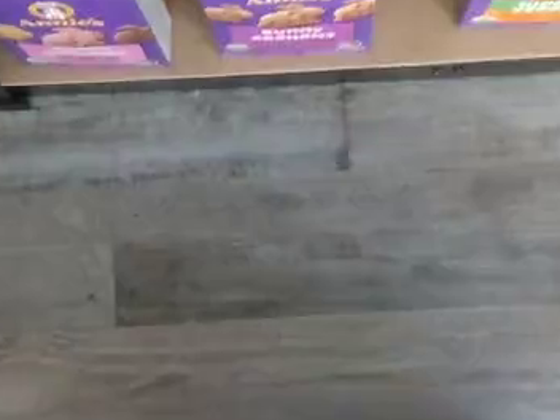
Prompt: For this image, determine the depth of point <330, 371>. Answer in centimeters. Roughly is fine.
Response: Depth: 92 cm.

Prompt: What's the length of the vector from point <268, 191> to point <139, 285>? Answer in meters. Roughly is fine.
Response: Somewhere around 0.16 m.

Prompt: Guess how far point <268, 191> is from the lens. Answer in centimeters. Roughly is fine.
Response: Its depth is about 95 cm.

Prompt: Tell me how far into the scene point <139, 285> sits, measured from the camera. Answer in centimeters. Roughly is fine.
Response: The depth is 95 cm.

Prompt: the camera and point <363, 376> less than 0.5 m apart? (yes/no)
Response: no

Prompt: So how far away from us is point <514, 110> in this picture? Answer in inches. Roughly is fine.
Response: Maybe 38 in.

